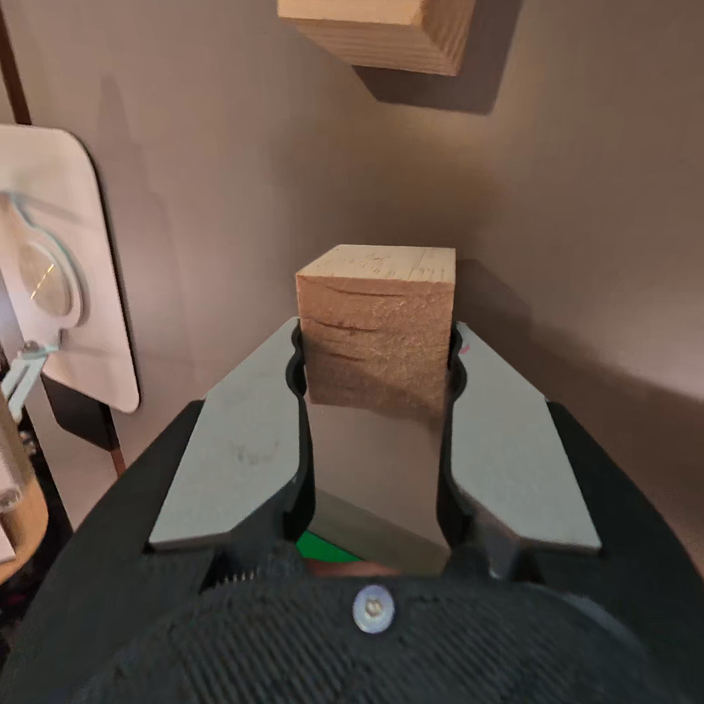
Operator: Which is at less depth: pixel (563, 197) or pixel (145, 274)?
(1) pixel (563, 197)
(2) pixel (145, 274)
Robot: (1) pixel (563, 197)
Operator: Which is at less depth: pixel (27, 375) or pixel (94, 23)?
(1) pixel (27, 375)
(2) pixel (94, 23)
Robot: (2) pixel (94, 23)
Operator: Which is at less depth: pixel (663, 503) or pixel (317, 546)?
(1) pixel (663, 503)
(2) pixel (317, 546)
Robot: (1) pixel (663, 503)
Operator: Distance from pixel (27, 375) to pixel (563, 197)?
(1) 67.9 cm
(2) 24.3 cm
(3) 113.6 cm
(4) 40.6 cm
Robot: (4) 40.6 cm
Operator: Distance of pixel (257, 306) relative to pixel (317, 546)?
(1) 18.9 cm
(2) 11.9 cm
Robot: (1) 18.9 cm
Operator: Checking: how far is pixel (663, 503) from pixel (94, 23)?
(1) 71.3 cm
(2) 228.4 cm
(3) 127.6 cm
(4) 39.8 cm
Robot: (4) 39.8 cm
